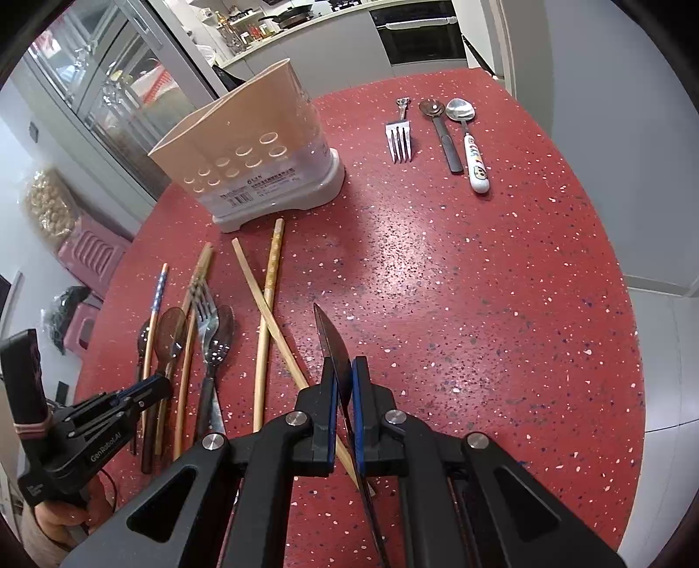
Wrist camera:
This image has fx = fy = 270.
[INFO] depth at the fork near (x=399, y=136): 227 millimetres
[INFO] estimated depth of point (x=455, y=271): 156 millimetres
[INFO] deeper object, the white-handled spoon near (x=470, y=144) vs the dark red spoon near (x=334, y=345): the white-handled spoon
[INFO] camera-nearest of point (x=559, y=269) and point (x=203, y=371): point (x=559, y=269)
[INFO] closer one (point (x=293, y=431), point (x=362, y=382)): point (x=293, y=431)
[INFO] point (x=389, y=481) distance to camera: 114 millimetres
